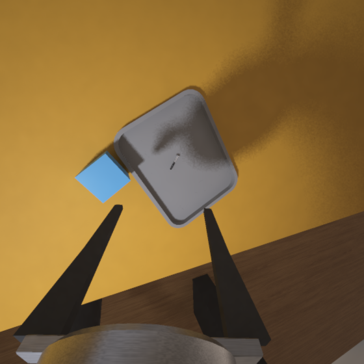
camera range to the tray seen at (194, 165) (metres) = 0.26
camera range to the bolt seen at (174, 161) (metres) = 0.24
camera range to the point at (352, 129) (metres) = 0.38
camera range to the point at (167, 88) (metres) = 0.22
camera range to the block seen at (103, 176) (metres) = 0.18
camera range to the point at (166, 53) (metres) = 0.21
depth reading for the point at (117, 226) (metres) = 0.24
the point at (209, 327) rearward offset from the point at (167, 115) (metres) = 1.09
